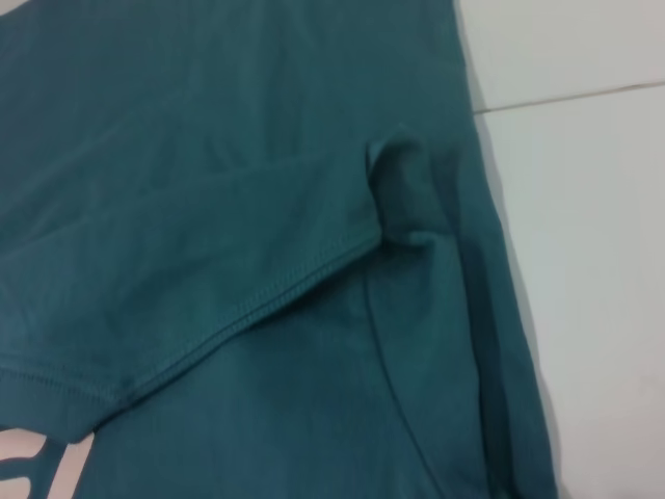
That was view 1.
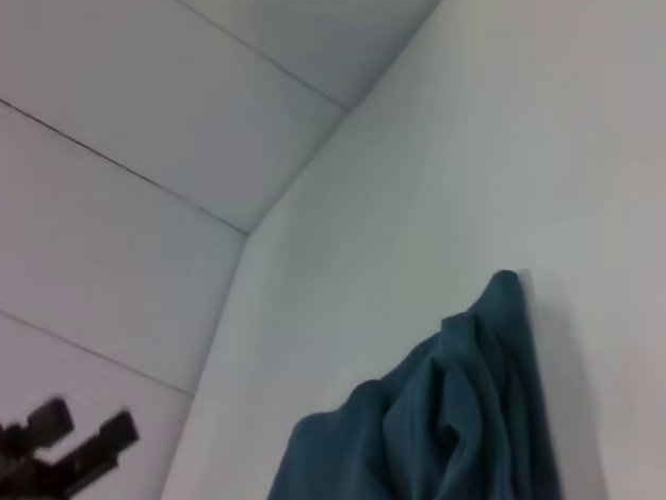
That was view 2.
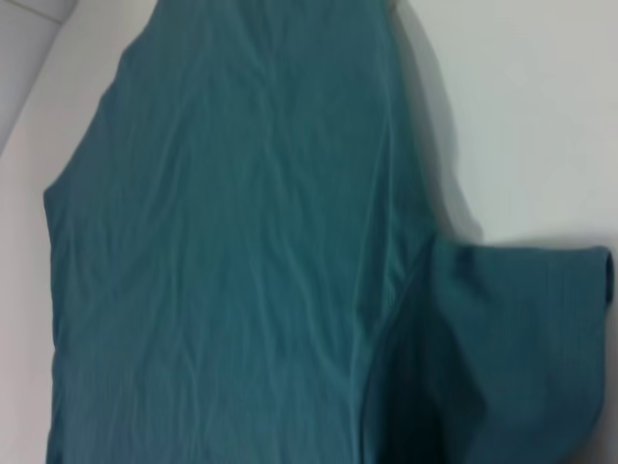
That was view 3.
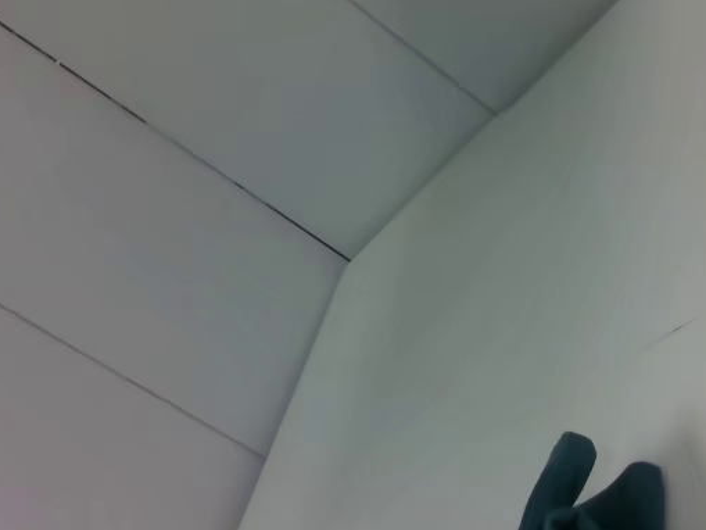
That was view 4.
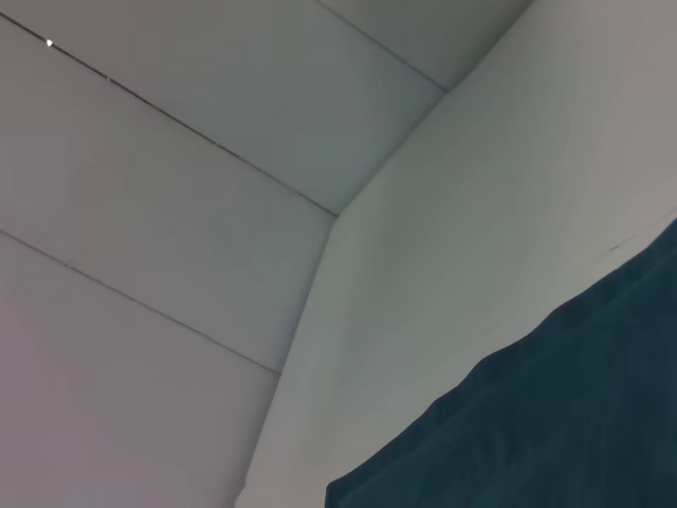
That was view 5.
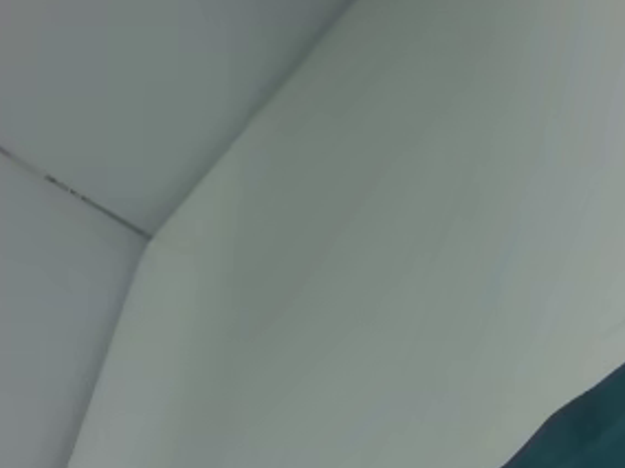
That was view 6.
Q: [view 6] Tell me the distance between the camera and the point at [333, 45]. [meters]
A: Approximately 1.118m.
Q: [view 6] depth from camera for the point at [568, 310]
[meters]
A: Close to 0.542m.
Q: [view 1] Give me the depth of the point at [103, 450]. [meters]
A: About 0.262m from the camera.
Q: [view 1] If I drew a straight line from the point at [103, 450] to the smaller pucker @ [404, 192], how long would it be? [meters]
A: Close to 0.165m.
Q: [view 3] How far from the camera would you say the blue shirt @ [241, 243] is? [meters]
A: I'd say 0.398m.
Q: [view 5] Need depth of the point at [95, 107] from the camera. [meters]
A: Its depth is about 1.144m.
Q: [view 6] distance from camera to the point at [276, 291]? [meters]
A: 0.903m, roughly.
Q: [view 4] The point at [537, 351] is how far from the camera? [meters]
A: Looks like 0.626m.
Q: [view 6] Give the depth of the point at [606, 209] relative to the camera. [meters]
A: The depth is 0.560m.
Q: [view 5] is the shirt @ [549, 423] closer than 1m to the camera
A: yes
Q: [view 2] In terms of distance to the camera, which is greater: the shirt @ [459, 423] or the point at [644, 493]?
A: The shirt @ [459, 423] is deeper.
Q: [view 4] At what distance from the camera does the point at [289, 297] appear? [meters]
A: Maybe 1.284m.
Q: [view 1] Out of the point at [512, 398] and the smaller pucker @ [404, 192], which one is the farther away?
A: That would be the smaller pucker @ [404, 192].
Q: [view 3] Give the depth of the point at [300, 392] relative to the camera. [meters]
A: Close to 0.319m.
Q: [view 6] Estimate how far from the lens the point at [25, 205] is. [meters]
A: Approximately 1.275m.
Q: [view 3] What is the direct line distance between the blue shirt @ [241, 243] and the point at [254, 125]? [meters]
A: Just about 0.087m.
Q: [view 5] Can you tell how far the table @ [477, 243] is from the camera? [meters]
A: Roughly 0.661m from the viewpoint.
